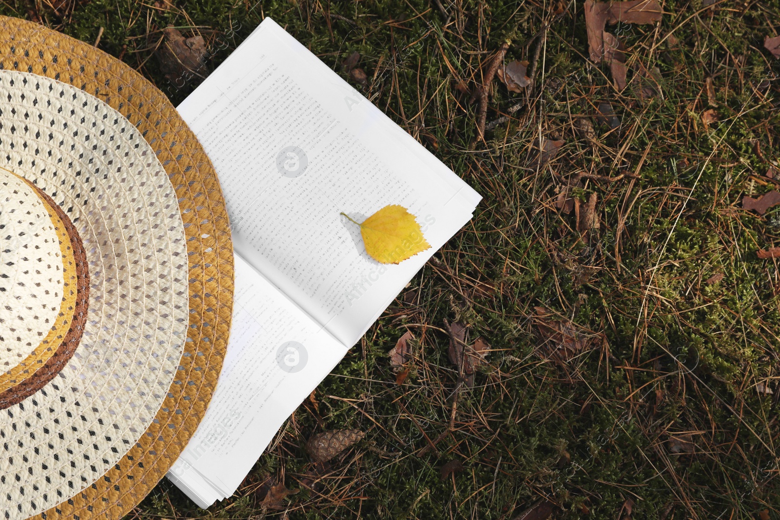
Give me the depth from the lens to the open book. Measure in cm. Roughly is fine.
42 cm or so.

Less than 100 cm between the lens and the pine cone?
Yes

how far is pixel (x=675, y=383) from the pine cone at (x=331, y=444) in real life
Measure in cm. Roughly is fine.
The distance is about 27 cm.

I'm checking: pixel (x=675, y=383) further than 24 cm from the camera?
Yes

